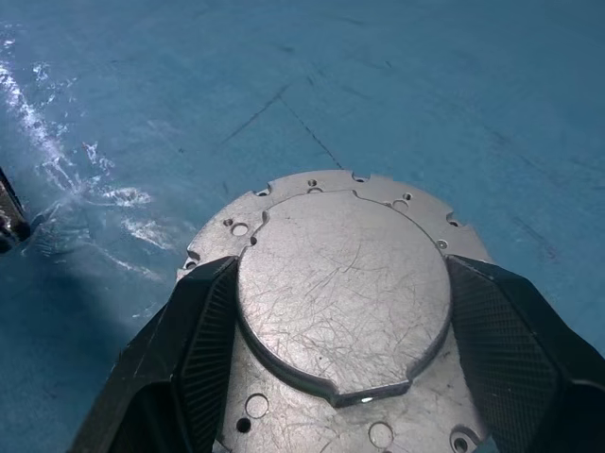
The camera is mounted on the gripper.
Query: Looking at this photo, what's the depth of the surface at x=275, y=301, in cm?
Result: Approx. 9.2 cm.
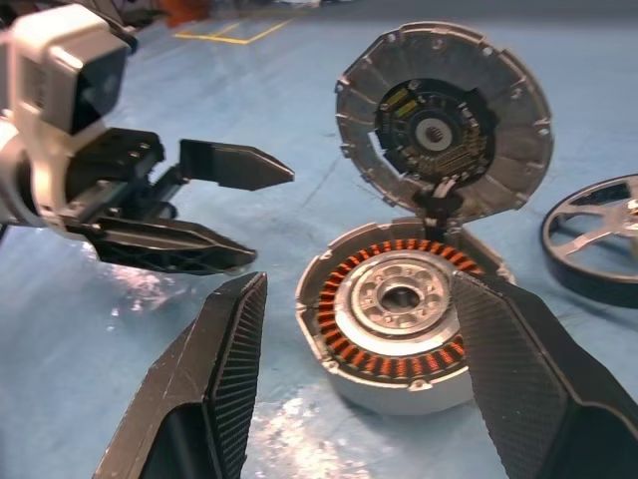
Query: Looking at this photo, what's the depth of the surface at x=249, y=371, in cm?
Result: Approx. 8.2 cm.
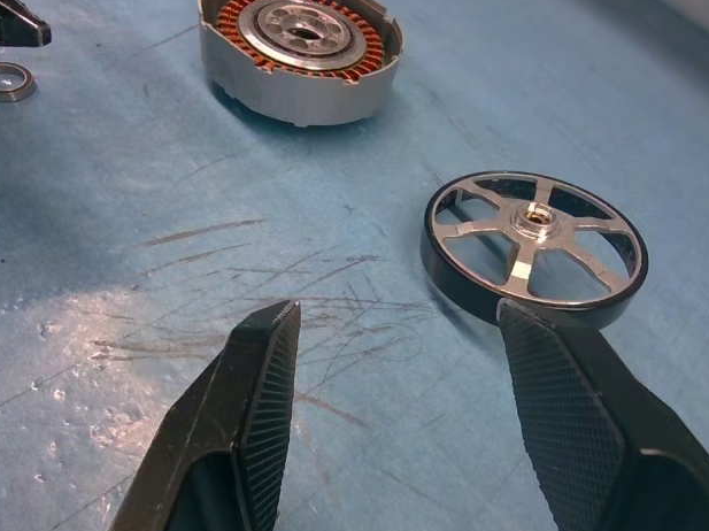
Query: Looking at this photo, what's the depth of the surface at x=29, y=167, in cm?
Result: Approx. 17.0 cm.
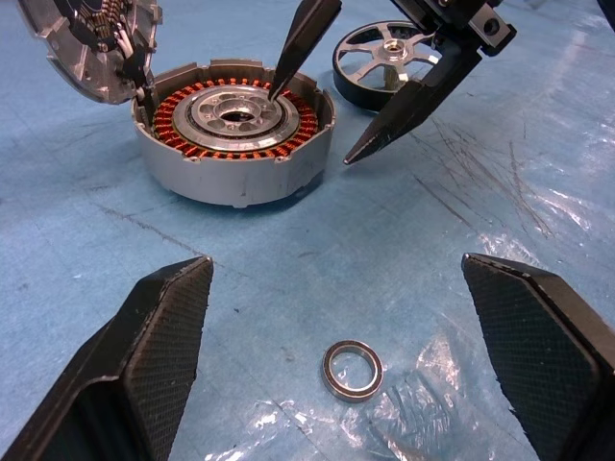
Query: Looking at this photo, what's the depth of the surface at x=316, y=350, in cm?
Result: Approx. 13.4 cm.
